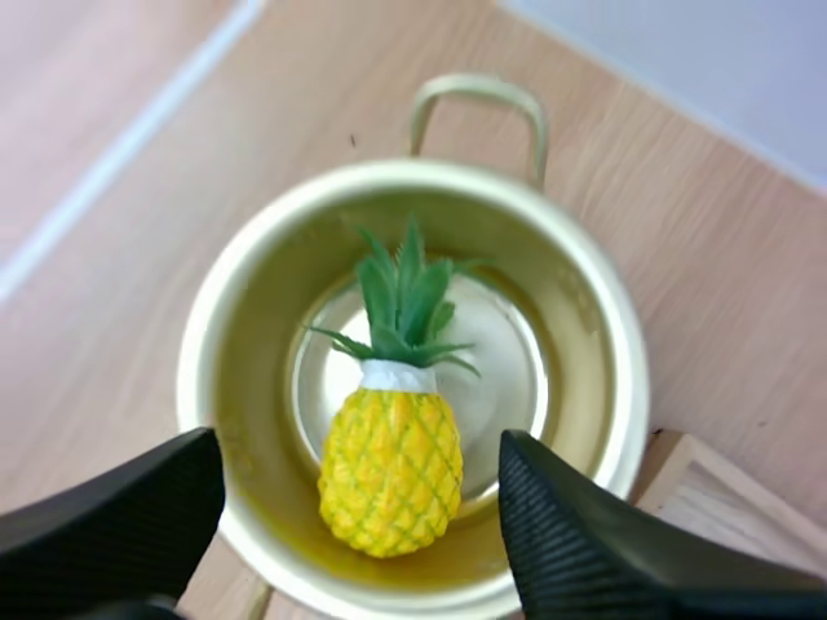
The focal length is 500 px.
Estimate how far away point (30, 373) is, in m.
0.258
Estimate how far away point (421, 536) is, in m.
0.181
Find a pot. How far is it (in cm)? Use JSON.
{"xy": [547, 313], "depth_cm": 21.9}
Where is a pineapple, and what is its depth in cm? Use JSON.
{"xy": [392, 459], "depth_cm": 18.2}
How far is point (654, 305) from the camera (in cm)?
24.5
